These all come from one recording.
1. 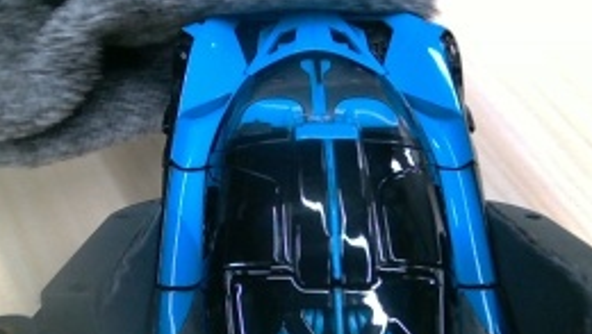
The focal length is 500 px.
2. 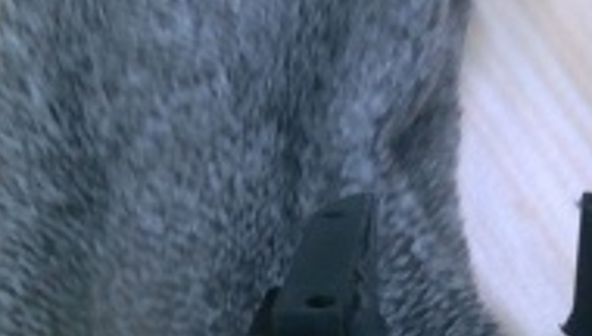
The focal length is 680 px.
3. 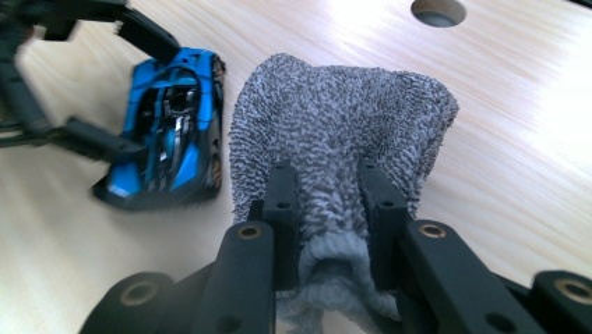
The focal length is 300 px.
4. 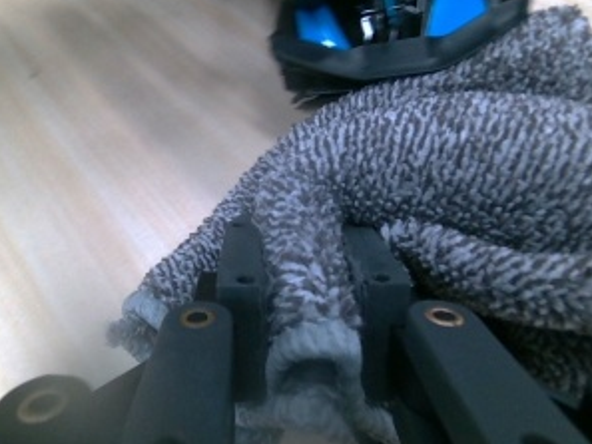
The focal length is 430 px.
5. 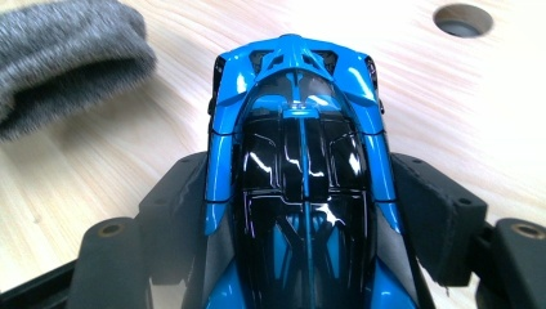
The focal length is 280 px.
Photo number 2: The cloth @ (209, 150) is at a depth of 0.108 meters.
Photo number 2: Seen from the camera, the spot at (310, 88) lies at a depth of 0.114 meters.
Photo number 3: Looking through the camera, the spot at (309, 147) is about 0.119 meters away.
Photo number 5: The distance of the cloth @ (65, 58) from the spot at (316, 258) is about 0.194 meters.
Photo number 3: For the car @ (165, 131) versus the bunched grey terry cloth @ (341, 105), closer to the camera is the bunched grey terry cloth.
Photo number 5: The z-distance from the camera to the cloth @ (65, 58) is 0.172 meters.
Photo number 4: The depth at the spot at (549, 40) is 0.095 meters.
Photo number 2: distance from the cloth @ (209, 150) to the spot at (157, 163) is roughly 0.009 meters
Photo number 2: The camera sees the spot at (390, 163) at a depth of 0.109 meters.
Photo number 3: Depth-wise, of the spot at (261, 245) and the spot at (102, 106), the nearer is the spot at (261, 245).
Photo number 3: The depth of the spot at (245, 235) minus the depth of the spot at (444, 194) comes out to -0.125 meters.
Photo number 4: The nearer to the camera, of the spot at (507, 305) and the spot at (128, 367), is the spot at (507, 305).
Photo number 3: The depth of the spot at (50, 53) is 0.282 meters.
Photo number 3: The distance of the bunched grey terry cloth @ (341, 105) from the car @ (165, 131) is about 0.117 meters.
